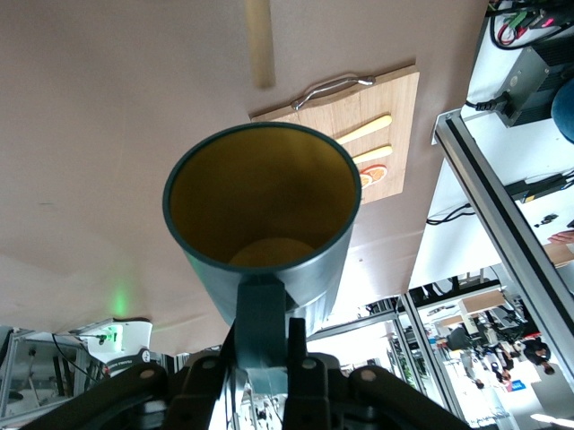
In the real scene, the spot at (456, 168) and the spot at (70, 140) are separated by 568 mm, point to point.
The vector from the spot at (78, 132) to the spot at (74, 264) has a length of 401 mm.
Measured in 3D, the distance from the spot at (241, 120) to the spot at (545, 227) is 1262 mm.
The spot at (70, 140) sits 454 mm from the camera.
